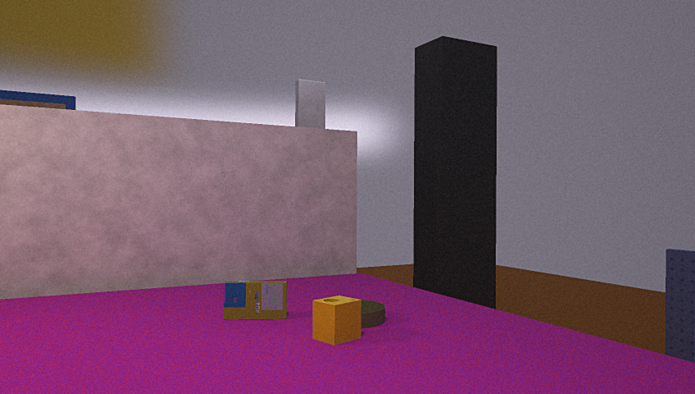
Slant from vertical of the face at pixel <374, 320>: 1 degree
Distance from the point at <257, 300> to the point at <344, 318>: 23.8 cm
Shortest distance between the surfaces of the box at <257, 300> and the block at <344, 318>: 14.4 cm
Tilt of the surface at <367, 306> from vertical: 1 degree
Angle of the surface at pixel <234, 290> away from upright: 0 degrees
